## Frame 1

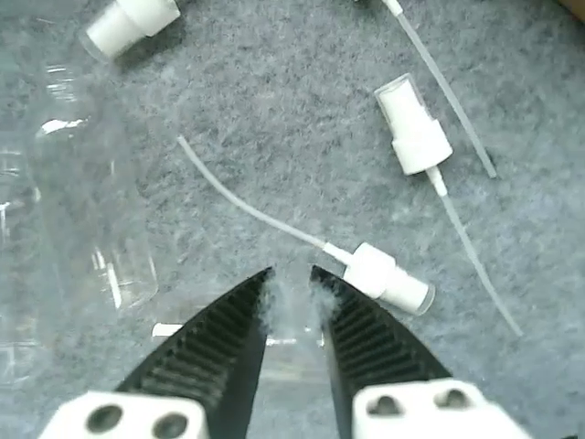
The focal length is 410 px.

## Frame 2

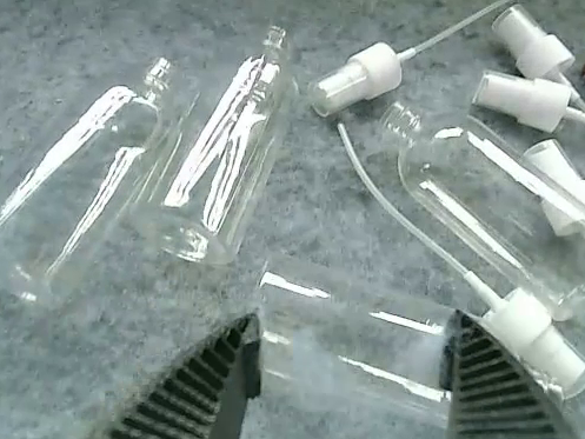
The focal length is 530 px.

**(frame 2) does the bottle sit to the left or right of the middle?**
Left.

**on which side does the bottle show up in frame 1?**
Left.

